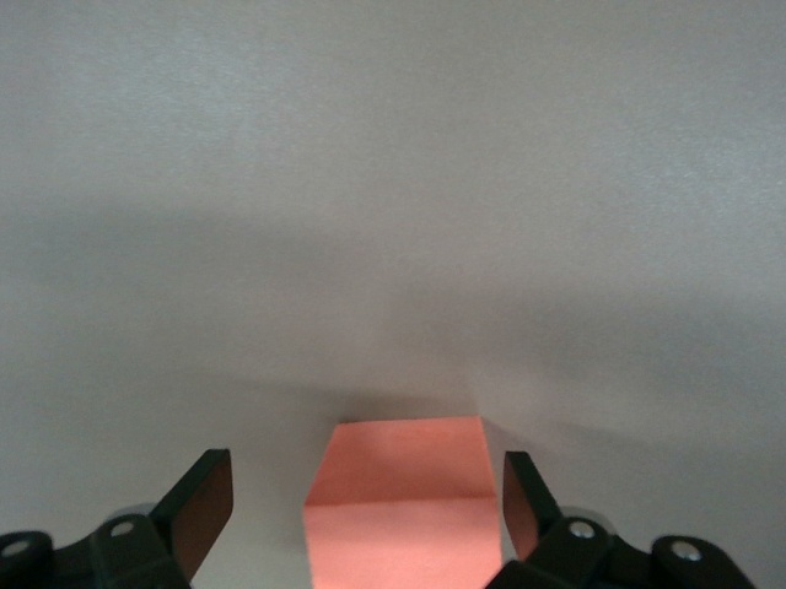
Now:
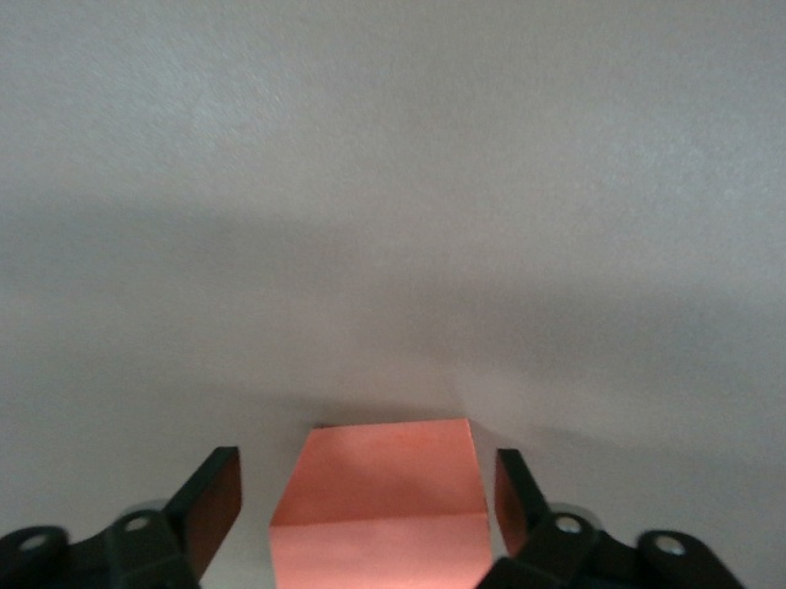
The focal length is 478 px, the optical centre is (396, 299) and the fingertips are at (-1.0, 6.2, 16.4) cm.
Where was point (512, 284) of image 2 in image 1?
[521, 293]
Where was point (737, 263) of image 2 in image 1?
[729, 275]
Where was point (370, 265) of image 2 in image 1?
[390, 274]
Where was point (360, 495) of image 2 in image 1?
[383, 481]
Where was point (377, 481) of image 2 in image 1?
[398, 469]
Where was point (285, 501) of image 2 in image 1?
[317, 484]
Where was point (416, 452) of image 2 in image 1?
[433, 444]
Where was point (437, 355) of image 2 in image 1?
[452, 357]
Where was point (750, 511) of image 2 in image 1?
[745, 506]
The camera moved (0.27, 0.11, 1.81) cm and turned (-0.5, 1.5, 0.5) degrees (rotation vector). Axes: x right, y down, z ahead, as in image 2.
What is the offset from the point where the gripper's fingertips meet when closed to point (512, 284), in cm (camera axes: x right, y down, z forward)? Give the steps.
Same point in image 1: (521, 293)
Lens distortion: small
Without the rotation = (521, 293) rotated by (0.5, -1.5, -0.5) degrees = (508, 288)
Parallax in x = 508 - 512 = -4 px, too small to triangulate
Depth: about 17.5 cm
Right of the camera = (x - centre x) * depth / focal length = (512 - 396) * 17.5 / 478 = 4.2 cm
Down from the camera = (y - centre y) * depth / focal length = (284 - 299) * 17.5 / 478 = -0.5 cm
From the fingertips = (right, down, depth) - fingertips = (4.2, -0.5, 17.5) - (-1.0, 6.2, 16.4) = (5.2, -6.7, 1.1) cm
If I closed now, would that point be between the fingertips? no
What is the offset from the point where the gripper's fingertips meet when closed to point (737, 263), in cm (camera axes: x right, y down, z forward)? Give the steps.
Same point in image 1: (729, 275)
Lens distortion: small
Without the rotation = (729, 275) rotated by (0.5, -1.5, -0.5) degrees = (711, 268)
Parallax in x = 711 - 737 = -26 px
Pixels from centre = 711 - 396 = 315 px
Depth = (focal length * move right - pixels from centre * move ahead) / parallax = (478 * 0.27 - 315 * 1.81) / (-26) = (129.06 - 570.15) / (-26) = -441.09 / (-26) = 17.0 cm
Right of the camera: about 12.3 cm
Down from the camera: about -1.3 cm
From the fingertips = (right, down, depth) - fingertips = (12.3, -1.3, 17.0) - (-1.0, 6.2, 16.4) = (13.3, -7.5, 0.6) cm
If I closed now, would that point be between the fingertips? no
